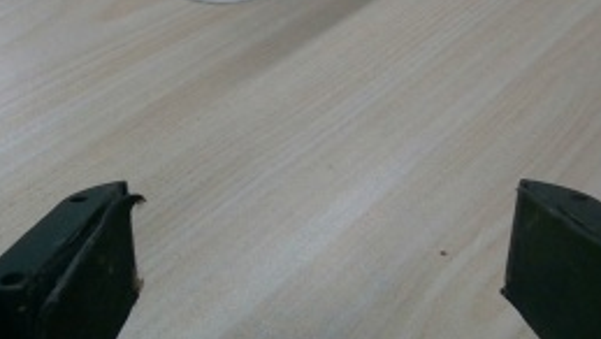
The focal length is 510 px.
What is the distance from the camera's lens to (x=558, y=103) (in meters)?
0.19

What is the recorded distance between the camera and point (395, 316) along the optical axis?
140 mm

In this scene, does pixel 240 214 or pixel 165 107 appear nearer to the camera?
pixel 240 214

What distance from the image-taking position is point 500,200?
0.17 meters

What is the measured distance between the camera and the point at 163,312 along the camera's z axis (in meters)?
0.14

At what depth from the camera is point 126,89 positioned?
0.593 feet

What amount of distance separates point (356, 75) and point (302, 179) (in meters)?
0.05

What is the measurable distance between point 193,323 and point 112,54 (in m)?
0.11

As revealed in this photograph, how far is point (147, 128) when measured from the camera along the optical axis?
17.1 cm

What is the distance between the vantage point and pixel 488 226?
0.521 feet

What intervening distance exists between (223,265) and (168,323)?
0.02 meters

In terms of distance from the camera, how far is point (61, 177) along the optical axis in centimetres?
15.7

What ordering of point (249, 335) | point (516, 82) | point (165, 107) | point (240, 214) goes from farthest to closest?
point (516, 82)
point (165, 107)
point (240, 214)
point (249, 335)

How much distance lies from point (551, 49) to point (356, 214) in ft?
0.39

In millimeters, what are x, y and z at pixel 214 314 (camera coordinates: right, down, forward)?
(-24, 40, 136)

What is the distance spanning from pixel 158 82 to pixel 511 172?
0.13 metres

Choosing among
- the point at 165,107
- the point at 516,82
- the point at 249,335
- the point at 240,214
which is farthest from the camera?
the point at 516,82

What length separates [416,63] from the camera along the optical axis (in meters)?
0.20

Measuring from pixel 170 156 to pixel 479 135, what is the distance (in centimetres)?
10.7

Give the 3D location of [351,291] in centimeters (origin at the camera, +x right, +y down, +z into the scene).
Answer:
(1.4, 3.4, 14.3)

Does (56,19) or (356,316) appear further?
(56,19)

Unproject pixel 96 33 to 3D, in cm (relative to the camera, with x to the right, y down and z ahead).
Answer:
(-8.1, -5.4, 19.7)

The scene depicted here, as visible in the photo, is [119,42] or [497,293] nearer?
[497,293]
